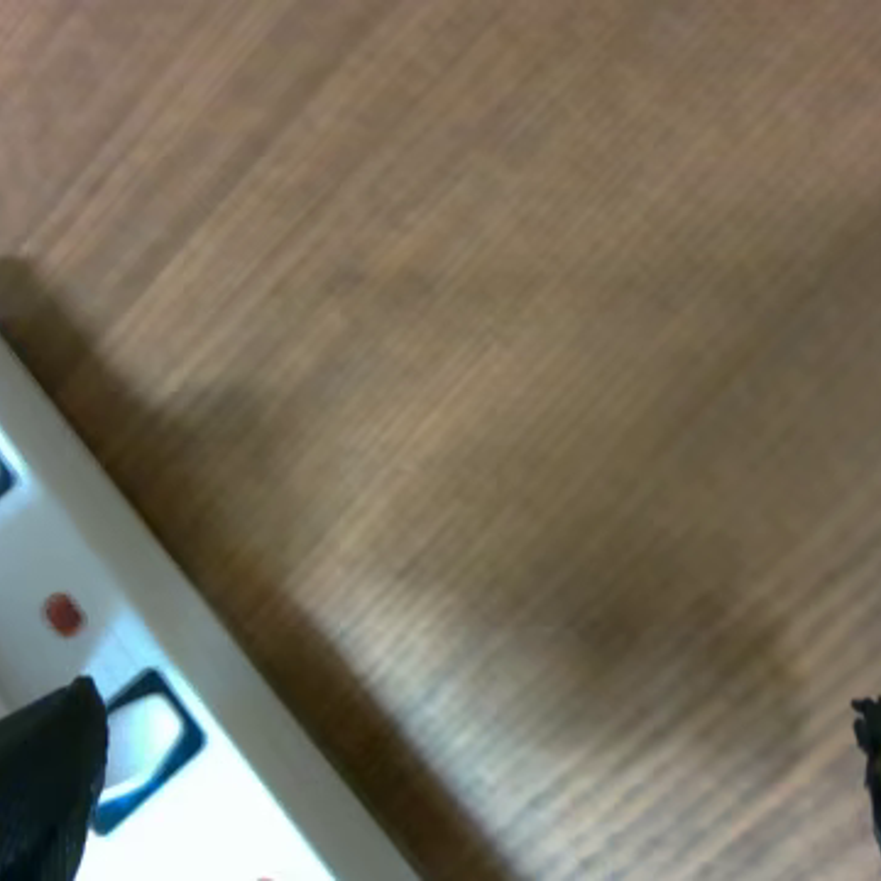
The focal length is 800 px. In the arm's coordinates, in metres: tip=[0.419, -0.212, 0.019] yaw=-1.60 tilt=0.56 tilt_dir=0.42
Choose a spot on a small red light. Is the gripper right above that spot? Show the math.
Small red light: at (64, 615)
Spot straight below the gripper: (539, 675)
Gap right in the picture ≈ -0.072 m
Gap up in the picture ≈ 0.009 m
Picture right, in the arm's axes = (cos(yaw), sin(yaw)) = (cos(-1.60), sin(-1.60)) = (-0.029, -1.000)
Picture up, in the arm's axes = (-sin(yaw), cos(yaw)) = (1.000, -0.029)
Move = gap right × picture right + gap up × picture up = -0.072 × (-0.029, -1.000) + 0.009 × (1.000, -0.029) = (0.011, 0.072) m
Goal = tip + move = (0.419, -0.212) + (0.011, 0.072) = (0.430, -0.140) m
Length of the move = √(0.011² + 0.072²) = 0.073 m
Lined up (within 0.02 m)? 0.073 ≥ 0.02, so no
